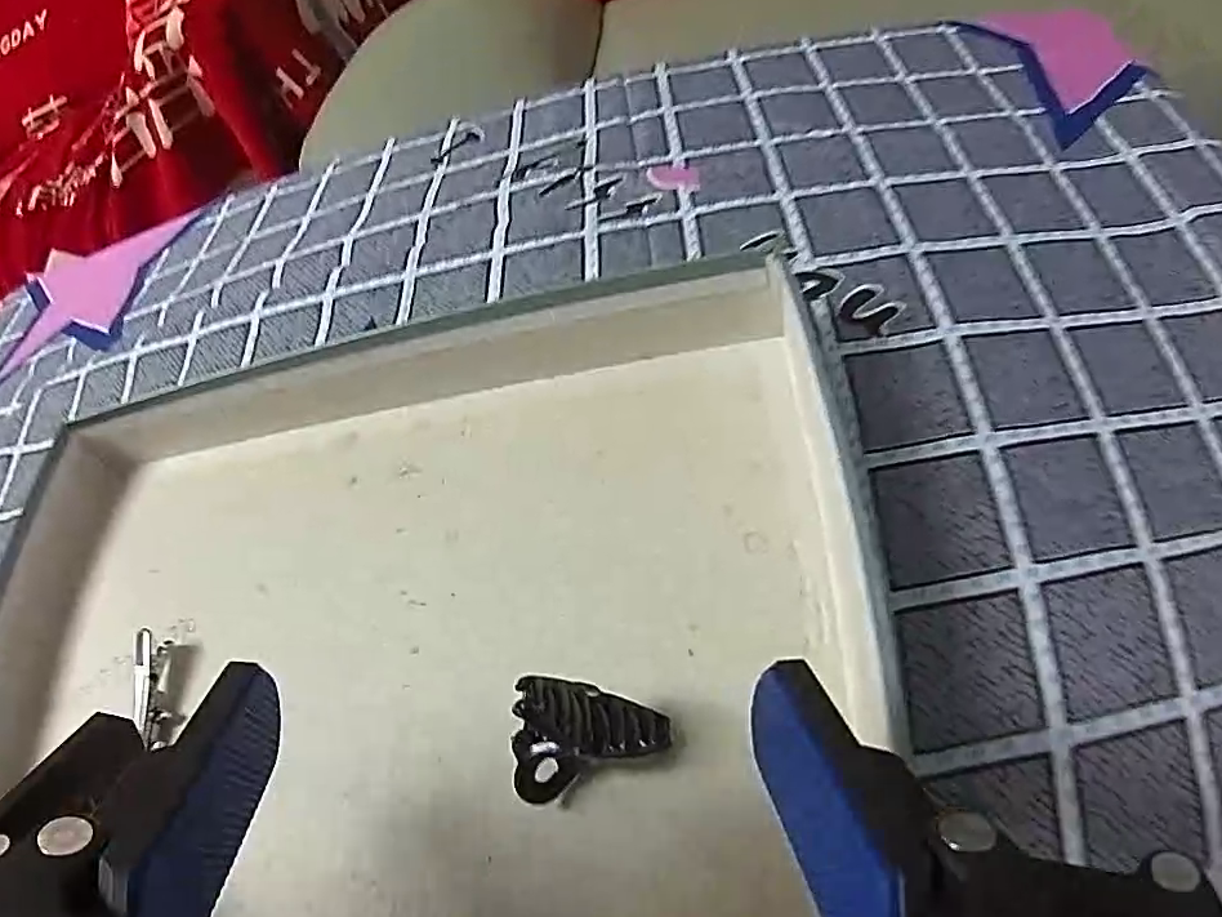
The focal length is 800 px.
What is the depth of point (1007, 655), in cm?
15.9
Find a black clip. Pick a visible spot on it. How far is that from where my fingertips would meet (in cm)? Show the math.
Where the fingertips would meet: pixel (518, 691), depth ≈ 12.9 cm
Black clip: pixel (593, 734), depth ≈ 17.2 cm
Ahead = object depth − fingertip depth = 17.2 − 12.9 = 4.3 cm
Right of the fingertips ≈ 1.7 cm
Down from the fingertips ≈ 2.3 cm
Distance = √(ahead² + right² + down²) = √(4.3² + 1.7² + 2.3²) = 5.2 cm
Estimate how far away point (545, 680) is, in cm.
18.3
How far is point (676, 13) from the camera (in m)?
0.67
